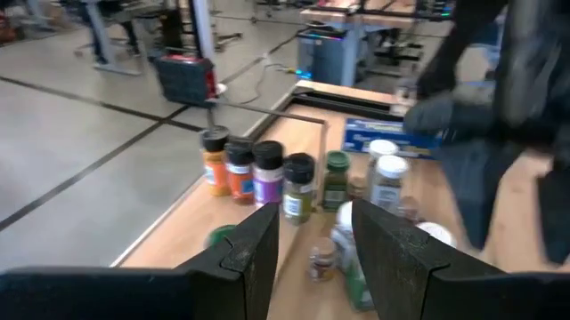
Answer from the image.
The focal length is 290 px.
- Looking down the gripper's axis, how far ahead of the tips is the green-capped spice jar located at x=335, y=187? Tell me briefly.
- 33.7 cm from the fingertips.
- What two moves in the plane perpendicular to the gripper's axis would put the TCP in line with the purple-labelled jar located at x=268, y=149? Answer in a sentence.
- To center the purple-labelled jar located at x=268, y=149 on the tool axis, the gripper moves 3.6 cm to the left and 6.4 cm down.
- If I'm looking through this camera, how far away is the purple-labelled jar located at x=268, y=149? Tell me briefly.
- 39.6 cm.
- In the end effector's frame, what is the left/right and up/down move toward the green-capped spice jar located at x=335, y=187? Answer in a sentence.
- Go 6.8 cm to the right and 14.5 cm down.
